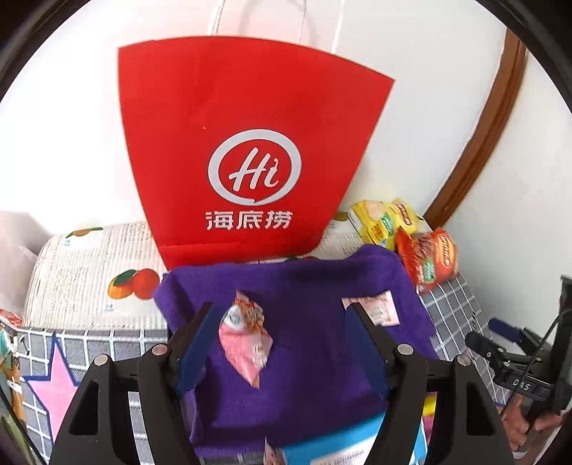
<question>Where along the depth axis is the fuzzy purple cloth @ [307, 286], counting from the camera? Use a full sentence.</question>
<answer>The fuzzy purple cloth @ [307, 286] is at a depth of 290 millimetres.</answer>
<question>Tell me the distance from the camera to the small pink foil snack packet @ [247, 343]. Use a full sentence.</question>
<answer>From the viewpoint of this photo, the small pink foil snack packet @ [247, 343] is 194 millimetres away.</answer>
<question>how far away is pixel [321, 81] from the camera in this shot
Use a full sentence.</question>
<answer>The distance from the camera to pixel [321, 81] is 130 millimetres.</answer>
<question>Report the depth value at pixel [452, 173]. Use a full sentence.</question>
<answer>In camera coordinates, pixel [452, 173] has a depth of 456 millimetres.</answer>
<question>In this picture, how far from the camera is pixel [314, 360]? Use a full sentence.</question>
<answer>Pixel [314, 360] has a depth from the camera of 235 millimetres.</answer>
<question>What distance is there between the fuzzy purple cloth @ [307, 286] and the small pink foil snack packet @ [247, 343]? Use a full sentence.</question>
<answer>The fuzzy purple cloth @ [307, 286] and the small pink foil snack packet @ [247, 343] sit about 124 millimetres from each other.</answer>
